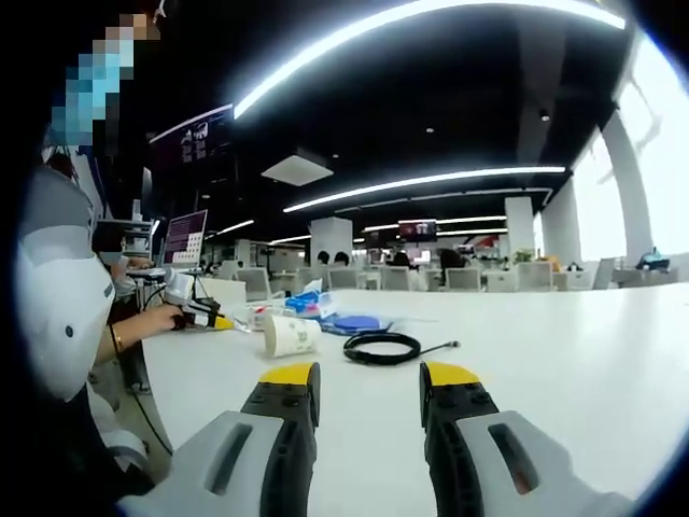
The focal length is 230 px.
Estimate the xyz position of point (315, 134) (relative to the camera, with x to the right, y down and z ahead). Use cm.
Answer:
(-75.2, -197.9, 305.7)

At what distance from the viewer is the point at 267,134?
2834mm

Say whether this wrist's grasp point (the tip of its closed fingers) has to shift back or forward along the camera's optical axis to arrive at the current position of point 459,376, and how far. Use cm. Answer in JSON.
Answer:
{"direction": "back", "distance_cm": 4.0}

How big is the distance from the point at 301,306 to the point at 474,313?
0.49 meters

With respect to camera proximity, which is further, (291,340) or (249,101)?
(249,101)

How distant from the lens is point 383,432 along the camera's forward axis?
0.542 feet

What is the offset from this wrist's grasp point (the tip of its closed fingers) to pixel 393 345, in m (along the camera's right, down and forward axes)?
(0.042, 0.097, 0.281)

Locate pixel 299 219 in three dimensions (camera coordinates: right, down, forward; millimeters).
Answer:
(-1545, -1049, 5221)

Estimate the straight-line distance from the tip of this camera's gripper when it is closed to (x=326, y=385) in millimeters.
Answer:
175

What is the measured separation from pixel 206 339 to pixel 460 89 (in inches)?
130.14

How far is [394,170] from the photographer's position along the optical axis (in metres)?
4.41

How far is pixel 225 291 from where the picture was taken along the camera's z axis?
205.0 cm

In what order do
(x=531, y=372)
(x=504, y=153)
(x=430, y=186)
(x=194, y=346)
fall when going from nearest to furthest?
(x=531, y=372) < (x=194, y=346) < (x=504, y=153) < (x=430, y=186)

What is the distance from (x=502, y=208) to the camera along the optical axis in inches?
188.56

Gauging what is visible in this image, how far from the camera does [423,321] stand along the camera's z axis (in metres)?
0.58

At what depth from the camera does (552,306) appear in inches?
22.88

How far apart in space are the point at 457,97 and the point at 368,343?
10.524 ft

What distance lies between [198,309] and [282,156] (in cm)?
349.6

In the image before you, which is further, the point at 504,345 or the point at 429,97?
the point at 429,97

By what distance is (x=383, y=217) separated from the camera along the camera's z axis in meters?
5.32

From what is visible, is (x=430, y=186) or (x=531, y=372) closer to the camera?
(x=531, y=372)

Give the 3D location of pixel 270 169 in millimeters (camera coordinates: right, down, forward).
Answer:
(-1597, -1589, 3423)

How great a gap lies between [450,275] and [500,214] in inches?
126.55

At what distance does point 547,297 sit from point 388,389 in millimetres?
902

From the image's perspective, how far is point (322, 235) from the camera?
16.748ft

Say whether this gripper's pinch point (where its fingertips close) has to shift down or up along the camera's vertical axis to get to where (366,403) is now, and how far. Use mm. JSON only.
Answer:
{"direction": "down", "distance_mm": 98}

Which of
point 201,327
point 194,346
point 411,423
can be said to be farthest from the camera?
point 201,327
